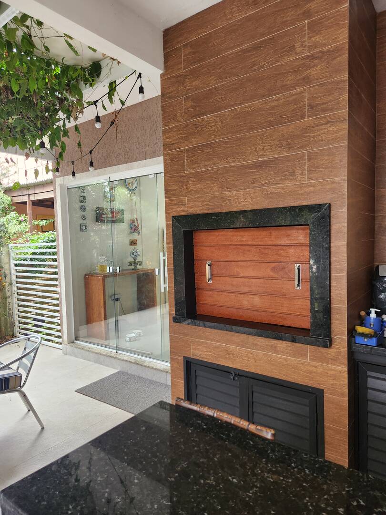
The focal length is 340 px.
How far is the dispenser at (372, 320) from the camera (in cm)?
194.7
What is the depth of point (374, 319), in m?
1.897
